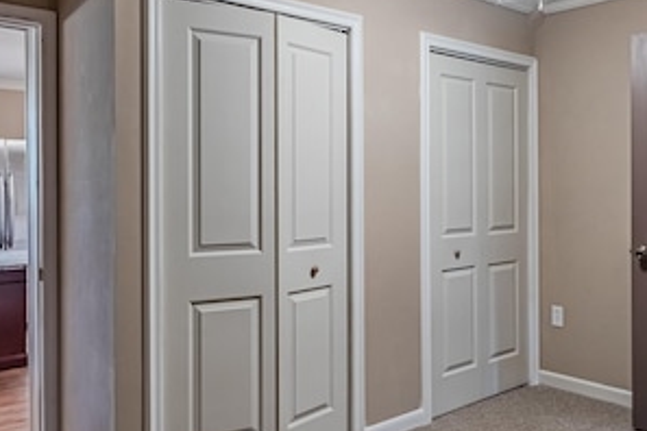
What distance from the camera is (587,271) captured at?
3841 millimetres

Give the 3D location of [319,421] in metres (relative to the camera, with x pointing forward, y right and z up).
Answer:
(3.16, 0.00, -0.92)

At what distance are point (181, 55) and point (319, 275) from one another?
1.10 metres

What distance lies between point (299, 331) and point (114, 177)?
101 cm

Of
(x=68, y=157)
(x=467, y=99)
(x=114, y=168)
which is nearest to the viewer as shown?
(x=114, y=168)

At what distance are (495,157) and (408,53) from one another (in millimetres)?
885

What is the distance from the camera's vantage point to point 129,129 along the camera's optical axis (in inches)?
104

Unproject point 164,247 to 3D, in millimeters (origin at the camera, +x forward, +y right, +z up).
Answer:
(2704, -567, -114)

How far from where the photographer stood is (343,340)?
325 cm

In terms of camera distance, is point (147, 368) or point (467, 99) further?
point (467, 99)

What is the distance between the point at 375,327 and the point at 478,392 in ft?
3.00

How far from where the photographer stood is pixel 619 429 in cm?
327

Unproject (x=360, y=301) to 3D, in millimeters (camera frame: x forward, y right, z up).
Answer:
(3280, 193, -407)

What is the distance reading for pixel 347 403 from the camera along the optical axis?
328 centimetres

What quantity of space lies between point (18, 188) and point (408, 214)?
14.5ft

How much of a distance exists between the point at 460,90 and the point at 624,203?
3.69ft

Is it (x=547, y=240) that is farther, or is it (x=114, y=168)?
(x=547, y=240)

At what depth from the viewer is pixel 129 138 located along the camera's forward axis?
263cm

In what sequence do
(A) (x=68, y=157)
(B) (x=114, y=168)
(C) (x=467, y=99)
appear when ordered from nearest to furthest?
(B) (x=114, y=168), (A) (x=68, y=157), (C) (x=467, y=99)

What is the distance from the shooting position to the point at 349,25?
10.5ft

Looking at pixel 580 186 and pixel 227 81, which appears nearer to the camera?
pixel 227 81

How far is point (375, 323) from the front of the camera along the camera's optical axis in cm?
337

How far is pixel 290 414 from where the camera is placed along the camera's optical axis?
3036 mm
